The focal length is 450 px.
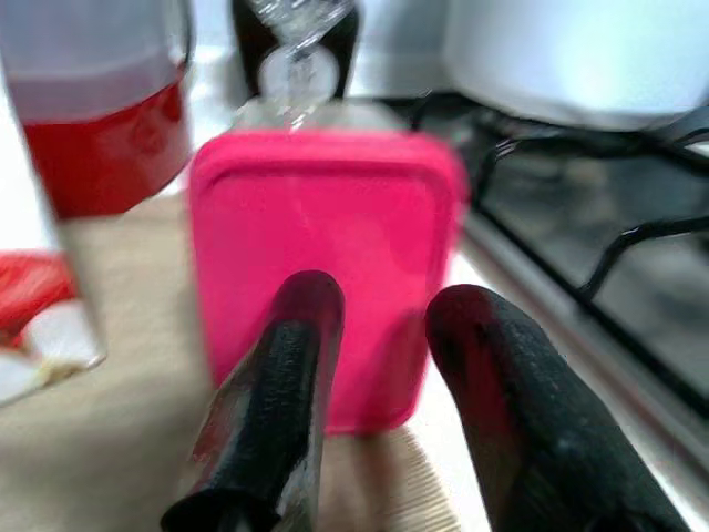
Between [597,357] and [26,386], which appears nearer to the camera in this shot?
[26,386]

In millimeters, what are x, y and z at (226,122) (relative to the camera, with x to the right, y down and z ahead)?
(-98, -109, 352)

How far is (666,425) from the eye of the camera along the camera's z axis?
146 mm

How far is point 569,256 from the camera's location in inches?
8.56

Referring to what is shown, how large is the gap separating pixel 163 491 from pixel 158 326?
0.06m

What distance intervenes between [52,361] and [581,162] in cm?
32.3

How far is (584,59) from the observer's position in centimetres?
25.6

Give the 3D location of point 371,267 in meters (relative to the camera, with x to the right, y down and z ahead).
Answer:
(0.005, 0.002, 0.109)

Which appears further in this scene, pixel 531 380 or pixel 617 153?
pixel 617 153

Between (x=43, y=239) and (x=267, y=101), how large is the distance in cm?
22.9

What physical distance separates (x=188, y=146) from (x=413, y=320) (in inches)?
9.37

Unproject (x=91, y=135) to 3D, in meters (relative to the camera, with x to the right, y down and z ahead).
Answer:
(-0.121, -0.058, 0.208)

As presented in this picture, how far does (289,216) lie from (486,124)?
0.982 feet

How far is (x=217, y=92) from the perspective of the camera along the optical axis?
0.38m

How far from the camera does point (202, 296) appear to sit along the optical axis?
11.2cm

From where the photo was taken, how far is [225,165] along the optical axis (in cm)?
9.4

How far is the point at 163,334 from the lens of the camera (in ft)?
0.55

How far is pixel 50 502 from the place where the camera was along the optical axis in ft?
0.38

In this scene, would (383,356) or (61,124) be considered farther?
(61,124)

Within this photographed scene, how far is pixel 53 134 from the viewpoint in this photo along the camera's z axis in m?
0.20

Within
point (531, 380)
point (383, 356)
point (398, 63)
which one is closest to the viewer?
point (531, 380)

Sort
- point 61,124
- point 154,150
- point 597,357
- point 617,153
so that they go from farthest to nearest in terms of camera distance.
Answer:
1. point 617,153
2. point 154,150
3. point 61,124
4. point 597,357

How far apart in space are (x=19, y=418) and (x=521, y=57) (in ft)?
0.98
